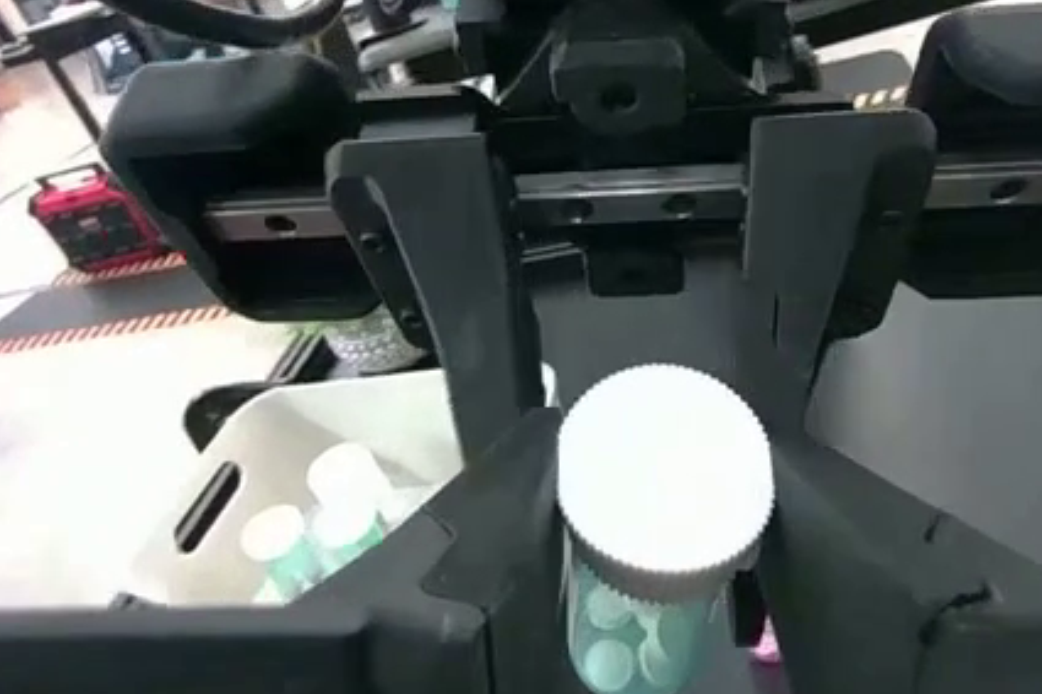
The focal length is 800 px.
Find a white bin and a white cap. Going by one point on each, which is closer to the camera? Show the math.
White bin: pixel (386, 410), depth ≈ 44.4 cm
White cap: pixel (663, 445), depth ≈ 9.1 cm
Comparison: 9.1 < 44.4
Closer: white cap
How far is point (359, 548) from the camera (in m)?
0.38
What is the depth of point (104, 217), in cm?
315.6
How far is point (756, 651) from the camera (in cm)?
32.6
